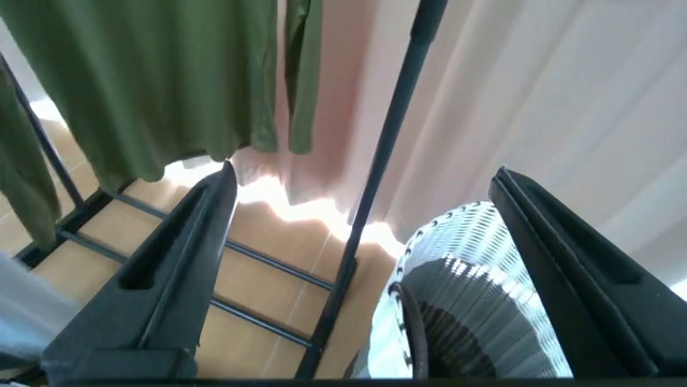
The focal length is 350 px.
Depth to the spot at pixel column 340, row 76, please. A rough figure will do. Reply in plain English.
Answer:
Its depth is about 0.73 m.
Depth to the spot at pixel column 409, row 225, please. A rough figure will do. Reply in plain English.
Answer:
Its depth is about 1.02 m.
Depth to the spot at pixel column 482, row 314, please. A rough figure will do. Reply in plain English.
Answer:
Its depth is about 0.69 m.
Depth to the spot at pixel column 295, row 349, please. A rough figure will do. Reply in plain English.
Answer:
Its depth is about 0.80 m.
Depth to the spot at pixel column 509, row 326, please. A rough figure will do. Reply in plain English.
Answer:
Its depth is about 0.65 m.
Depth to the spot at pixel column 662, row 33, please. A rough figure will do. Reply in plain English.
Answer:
Its depth is about 0.55 m.
